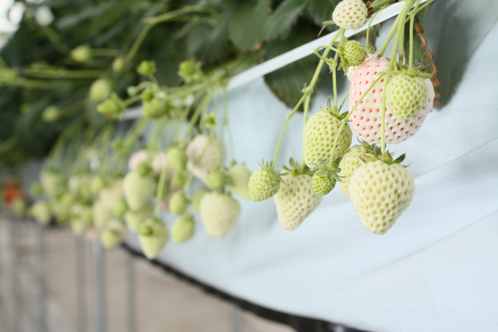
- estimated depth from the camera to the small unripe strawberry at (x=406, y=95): 23.6 cm.
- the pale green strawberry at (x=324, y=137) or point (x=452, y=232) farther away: Point (x=452, y=232).
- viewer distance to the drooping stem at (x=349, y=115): 26.2 cm.
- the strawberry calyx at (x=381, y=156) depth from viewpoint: 26.0 cm.
